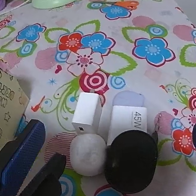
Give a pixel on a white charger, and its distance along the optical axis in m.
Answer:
[87,109], 0.228 m

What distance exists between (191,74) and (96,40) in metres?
0.196

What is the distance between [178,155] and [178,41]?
0.768ft

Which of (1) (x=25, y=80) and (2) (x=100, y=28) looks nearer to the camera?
(1) (x=25, y=80)

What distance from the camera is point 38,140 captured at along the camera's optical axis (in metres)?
0.108

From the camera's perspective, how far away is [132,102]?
0.254 m

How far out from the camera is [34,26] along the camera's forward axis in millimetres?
428

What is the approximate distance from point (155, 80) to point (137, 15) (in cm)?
20.8

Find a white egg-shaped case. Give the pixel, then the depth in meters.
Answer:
[88,154], 0.209 meters

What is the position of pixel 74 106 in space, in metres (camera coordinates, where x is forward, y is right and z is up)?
(0.276, -0.035, -0.013)

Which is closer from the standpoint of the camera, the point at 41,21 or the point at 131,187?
the point at 131,187

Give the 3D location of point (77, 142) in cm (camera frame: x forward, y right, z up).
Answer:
(22.0, -2.6, -5.5)

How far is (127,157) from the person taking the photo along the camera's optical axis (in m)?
0.182

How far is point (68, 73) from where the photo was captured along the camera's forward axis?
0.314 meters

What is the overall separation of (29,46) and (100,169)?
11.64 inches

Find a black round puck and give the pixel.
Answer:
(130, 161)

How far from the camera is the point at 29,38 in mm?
396

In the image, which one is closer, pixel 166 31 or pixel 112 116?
pixel 112 116

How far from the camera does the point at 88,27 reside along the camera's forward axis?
394mm

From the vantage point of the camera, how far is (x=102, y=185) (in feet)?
0.676

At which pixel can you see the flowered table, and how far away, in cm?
(149, 20), 38.8 cm
